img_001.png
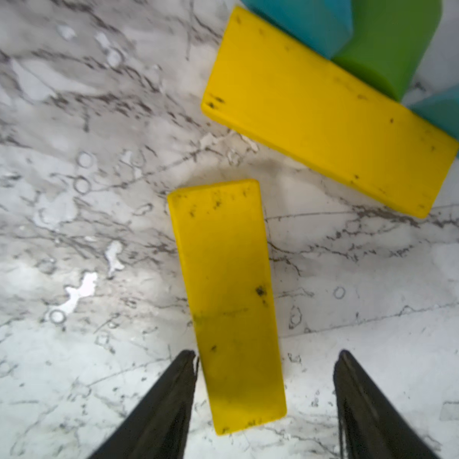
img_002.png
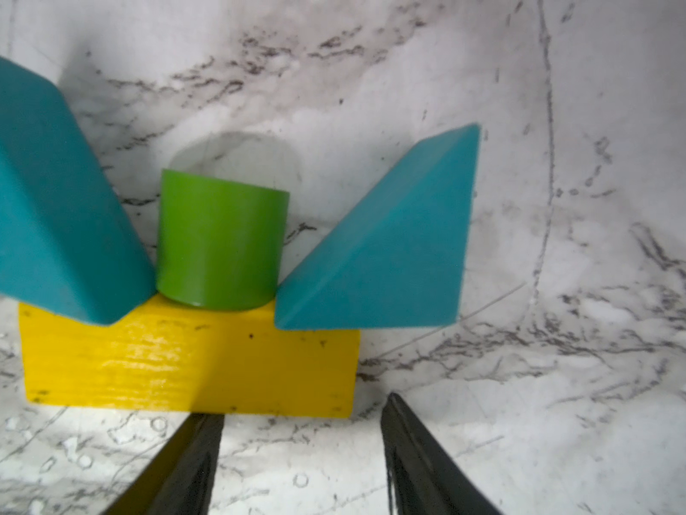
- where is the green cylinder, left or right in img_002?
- Left
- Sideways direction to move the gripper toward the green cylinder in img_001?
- Right
